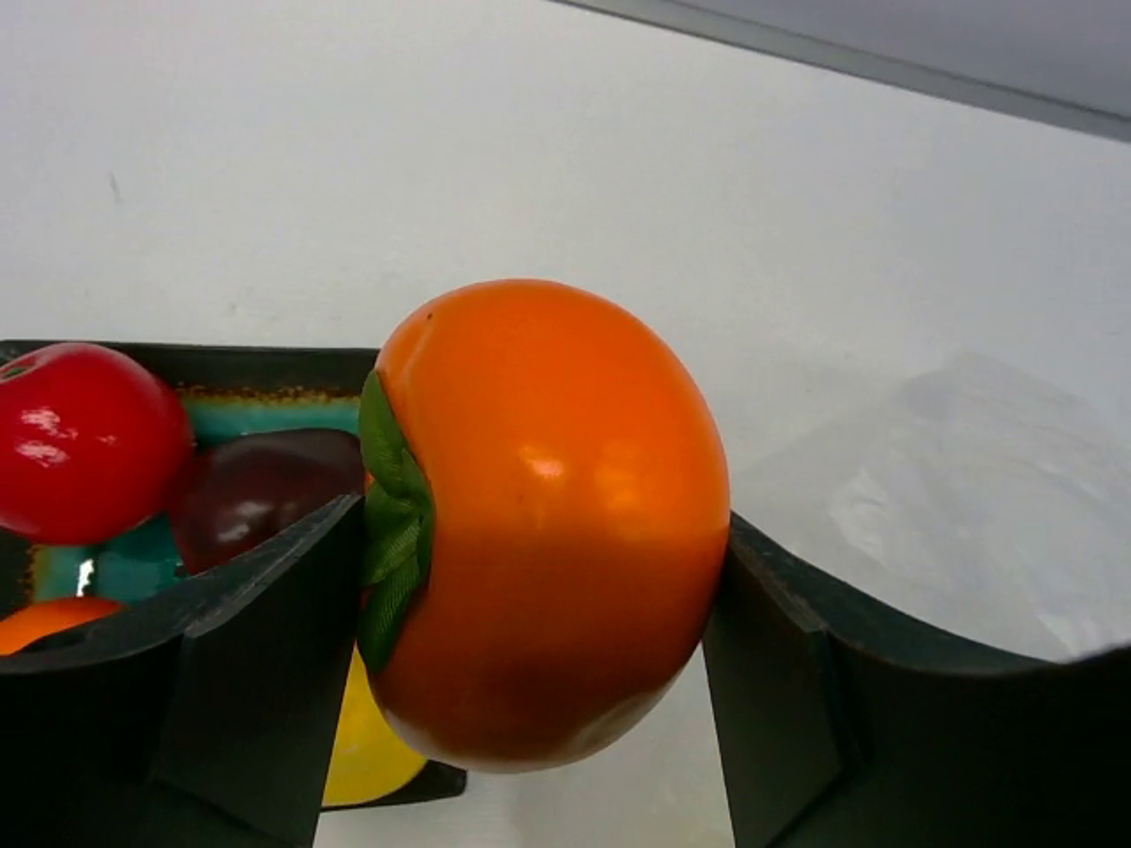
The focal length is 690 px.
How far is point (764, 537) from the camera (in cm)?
11.9
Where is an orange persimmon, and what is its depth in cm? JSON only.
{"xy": [559, 431], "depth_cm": 10.5}
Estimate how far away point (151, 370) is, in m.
0.32
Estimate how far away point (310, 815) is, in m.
0.11
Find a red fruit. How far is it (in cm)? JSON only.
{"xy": [96, 433], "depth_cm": 25.5}
